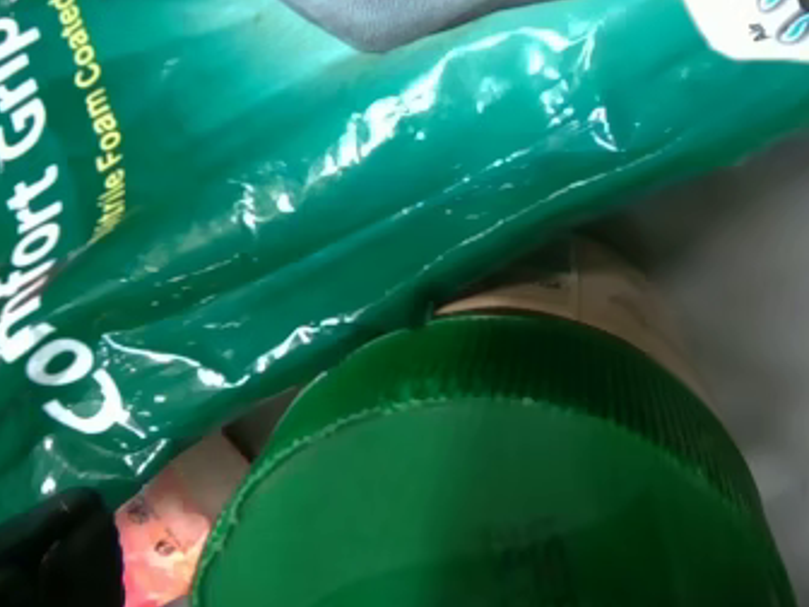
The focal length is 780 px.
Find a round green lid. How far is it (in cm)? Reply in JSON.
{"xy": [494, 531], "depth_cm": 7.6}
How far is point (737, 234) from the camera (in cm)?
15.2
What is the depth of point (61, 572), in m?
0.084
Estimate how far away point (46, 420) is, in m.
0.099
